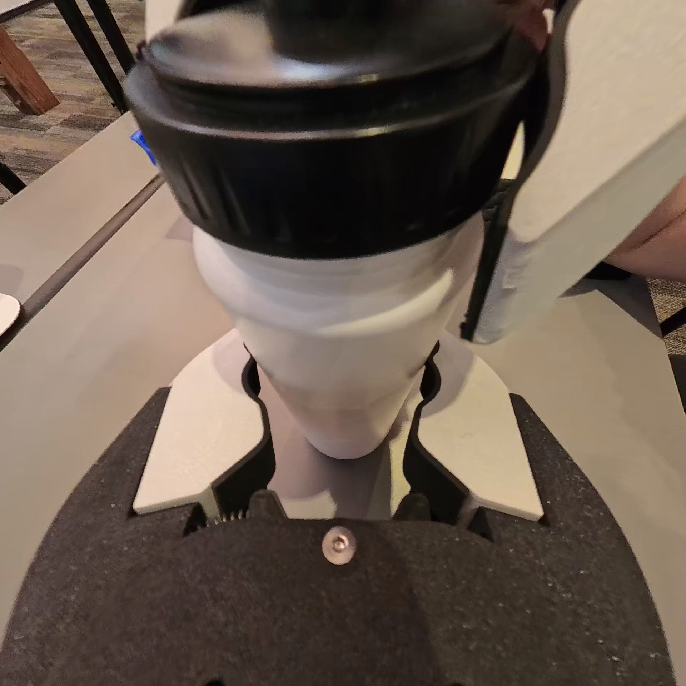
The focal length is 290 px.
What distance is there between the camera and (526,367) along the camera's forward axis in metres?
0.250

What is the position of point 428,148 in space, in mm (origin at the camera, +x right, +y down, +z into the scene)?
(10, -24, 35)

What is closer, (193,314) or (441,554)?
(441,554)

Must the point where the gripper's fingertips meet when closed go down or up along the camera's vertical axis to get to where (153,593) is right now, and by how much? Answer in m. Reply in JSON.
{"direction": "down", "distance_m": 0.046}

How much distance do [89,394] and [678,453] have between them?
1.526 feet

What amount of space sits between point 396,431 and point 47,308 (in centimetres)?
35.9

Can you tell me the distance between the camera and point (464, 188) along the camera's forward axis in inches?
1.67

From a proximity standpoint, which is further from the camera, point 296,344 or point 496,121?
point 296,344

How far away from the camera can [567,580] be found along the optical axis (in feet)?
0.161

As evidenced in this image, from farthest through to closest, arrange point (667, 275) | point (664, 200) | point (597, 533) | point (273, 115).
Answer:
1. point (667, 275)
2. point (664, 200)
3. point (597, 533)
4. point (273, 115)

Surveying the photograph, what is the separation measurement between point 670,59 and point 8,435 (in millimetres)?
373

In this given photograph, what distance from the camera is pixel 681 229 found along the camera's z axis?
9.09 inches

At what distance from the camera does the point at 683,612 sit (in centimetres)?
17.1

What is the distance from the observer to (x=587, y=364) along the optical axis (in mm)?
251

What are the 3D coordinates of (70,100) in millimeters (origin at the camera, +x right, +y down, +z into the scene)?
(-1989, -1770, 2102)

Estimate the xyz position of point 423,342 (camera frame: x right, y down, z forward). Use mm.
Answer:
(21, 0, 74)

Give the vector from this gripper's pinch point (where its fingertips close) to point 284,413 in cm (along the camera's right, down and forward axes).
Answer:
(-4.6, 6.5, 8.8)

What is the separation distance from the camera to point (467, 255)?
0.205ft

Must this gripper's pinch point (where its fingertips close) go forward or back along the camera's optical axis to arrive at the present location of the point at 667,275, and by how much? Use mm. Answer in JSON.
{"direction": "forward", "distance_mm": 114}

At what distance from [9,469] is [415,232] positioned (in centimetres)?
33.0

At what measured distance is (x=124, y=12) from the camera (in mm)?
3050

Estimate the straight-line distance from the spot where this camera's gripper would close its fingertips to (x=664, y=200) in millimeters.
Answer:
287

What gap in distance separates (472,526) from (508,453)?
1.9 cm

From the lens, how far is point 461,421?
0.258ft

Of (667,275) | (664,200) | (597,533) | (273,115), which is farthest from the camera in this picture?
(667,275)

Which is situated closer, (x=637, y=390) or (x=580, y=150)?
(x=580, y=150)
